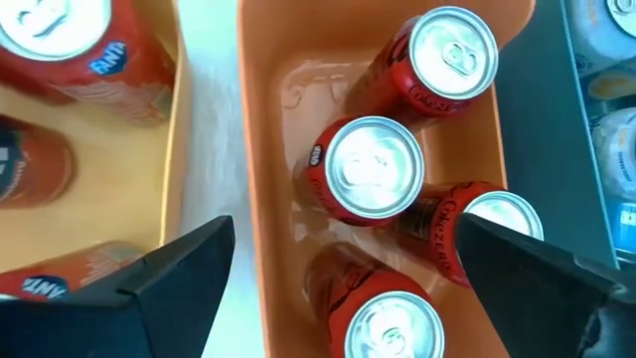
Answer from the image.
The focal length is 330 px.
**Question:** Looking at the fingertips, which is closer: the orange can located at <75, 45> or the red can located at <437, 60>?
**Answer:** the red can

